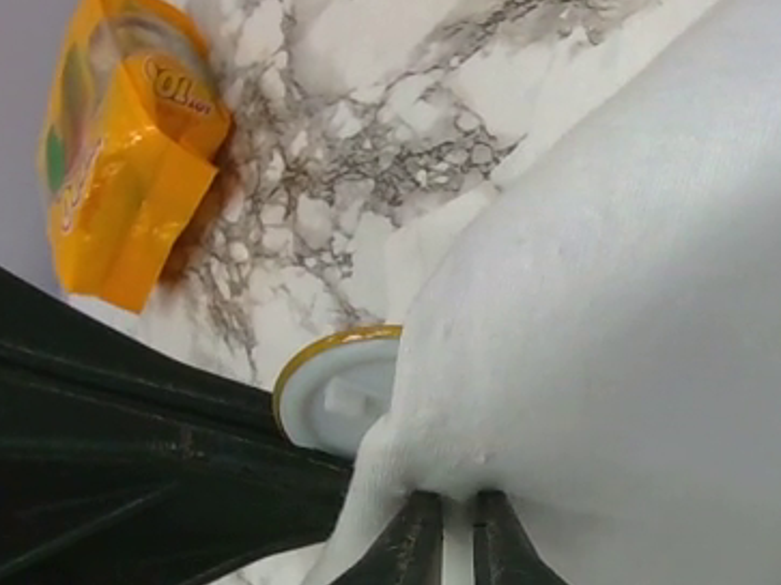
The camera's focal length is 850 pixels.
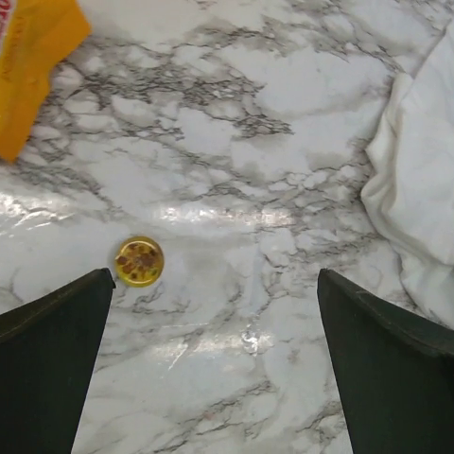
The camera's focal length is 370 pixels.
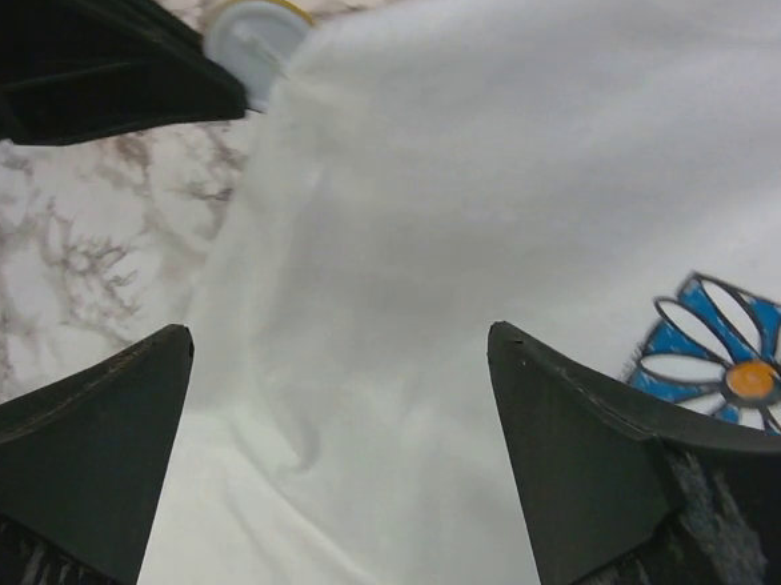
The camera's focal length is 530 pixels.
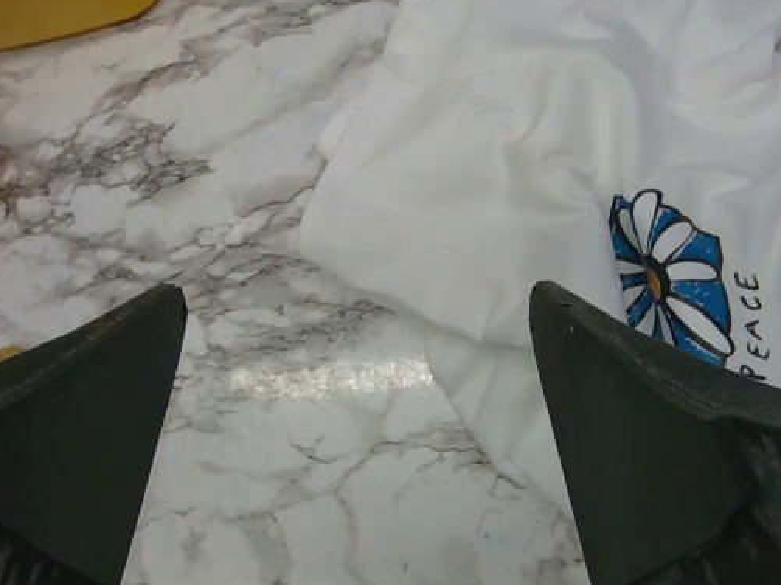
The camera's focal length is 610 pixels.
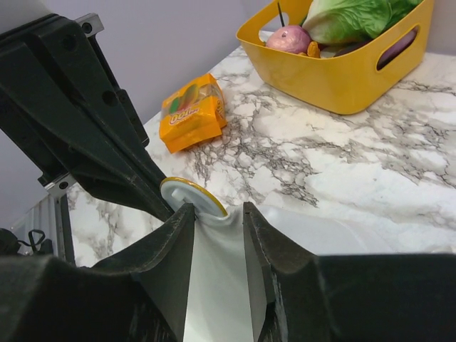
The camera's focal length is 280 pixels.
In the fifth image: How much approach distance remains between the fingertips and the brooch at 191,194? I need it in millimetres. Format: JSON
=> {"result_mm": 5}
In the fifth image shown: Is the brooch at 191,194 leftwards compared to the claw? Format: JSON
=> {"result": true}
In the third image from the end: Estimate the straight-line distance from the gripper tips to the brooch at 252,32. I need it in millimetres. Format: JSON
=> {"result_mm": 102}
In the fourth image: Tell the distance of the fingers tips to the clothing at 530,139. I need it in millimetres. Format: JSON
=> {"result_mm": 178}
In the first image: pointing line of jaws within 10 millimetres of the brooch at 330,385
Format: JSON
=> {"result": false}
